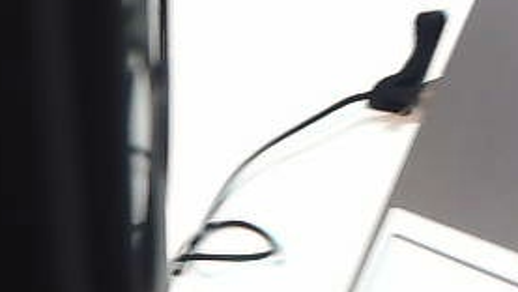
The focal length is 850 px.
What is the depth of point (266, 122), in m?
0.494
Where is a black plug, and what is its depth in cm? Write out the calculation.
Pixel: (395, 94)
Edges: (385, 111), (445, 14)
Apparent size = sqrt((445 - 385)^2 + (111 - 14)^2) = 114 px
Actual size ≈ 4.7 cm
Depth = focal length * actual size / apparent size = 850 * 4.7 / 114 = 35.0 cm
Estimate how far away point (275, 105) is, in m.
0.492
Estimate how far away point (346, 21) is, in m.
0.448
